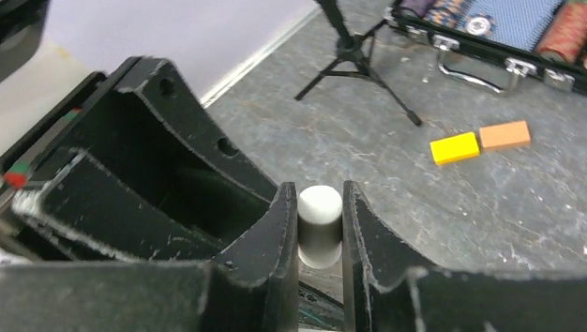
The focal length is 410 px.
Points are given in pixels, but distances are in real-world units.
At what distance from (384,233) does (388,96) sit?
1.510 ft

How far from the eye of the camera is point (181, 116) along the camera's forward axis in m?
0.153

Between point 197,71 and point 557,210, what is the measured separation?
58.4 centimetres

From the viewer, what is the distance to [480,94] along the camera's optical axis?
474 mm

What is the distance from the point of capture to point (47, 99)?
0.450 ft

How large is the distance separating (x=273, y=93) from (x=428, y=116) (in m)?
0.242

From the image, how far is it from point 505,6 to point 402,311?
0.543 m

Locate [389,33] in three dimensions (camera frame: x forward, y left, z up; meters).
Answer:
(0.568, -0.140, 0.192)

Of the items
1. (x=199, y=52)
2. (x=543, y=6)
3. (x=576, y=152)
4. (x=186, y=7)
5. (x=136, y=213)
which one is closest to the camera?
(x=136, y=213)

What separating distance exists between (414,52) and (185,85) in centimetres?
45.3

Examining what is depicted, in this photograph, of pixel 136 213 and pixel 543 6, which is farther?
pixel 543 6

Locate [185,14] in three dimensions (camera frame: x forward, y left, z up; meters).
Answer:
(0.632, 0.167, 0.236)

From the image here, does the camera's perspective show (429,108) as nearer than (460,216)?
No

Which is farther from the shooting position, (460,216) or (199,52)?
(199,52)

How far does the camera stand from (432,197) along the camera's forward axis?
0.454 m

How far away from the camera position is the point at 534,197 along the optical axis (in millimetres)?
406

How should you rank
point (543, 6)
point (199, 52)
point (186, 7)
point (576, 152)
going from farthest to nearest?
point (199, 52), point (186, 7), point (543, 6), point (576, 152)

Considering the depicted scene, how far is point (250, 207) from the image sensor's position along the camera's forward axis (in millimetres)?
168

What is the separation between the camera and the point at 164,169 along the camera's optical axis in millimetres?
167

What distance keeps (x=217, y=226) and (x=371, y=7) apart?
51.7 cm

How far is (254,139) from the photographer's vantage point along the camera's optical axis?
601mm

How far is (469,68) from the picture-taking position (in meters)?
0.491

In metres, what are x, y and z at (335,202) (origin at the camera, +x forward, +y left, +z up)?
(0.131, -0.014, -0.011)
